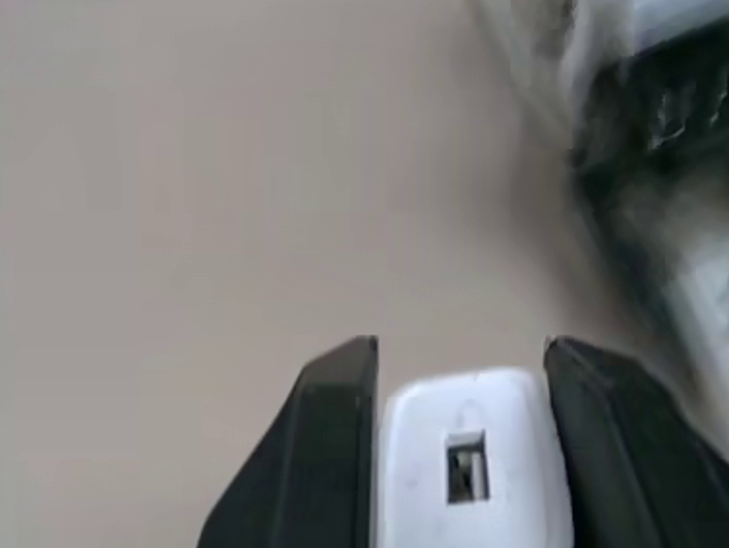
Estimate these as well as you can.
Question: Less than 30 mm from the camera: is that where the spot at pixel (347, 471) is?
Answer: no

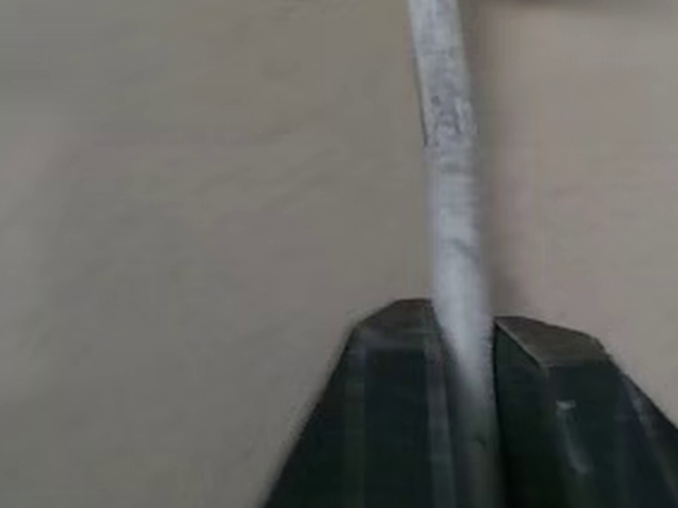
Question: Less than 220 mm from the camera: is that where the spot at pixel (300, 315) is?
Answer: yes

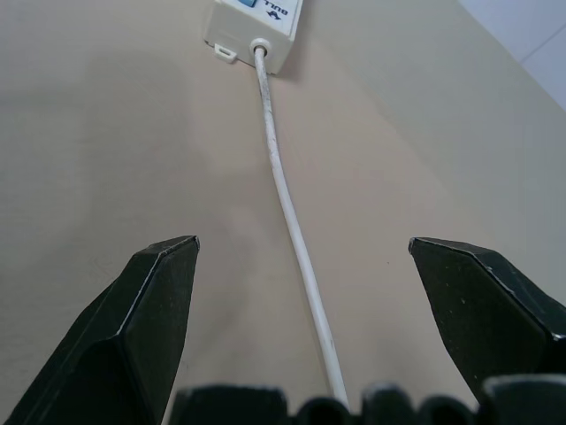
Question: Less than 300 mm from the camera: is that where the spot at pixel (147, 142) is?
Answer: yes

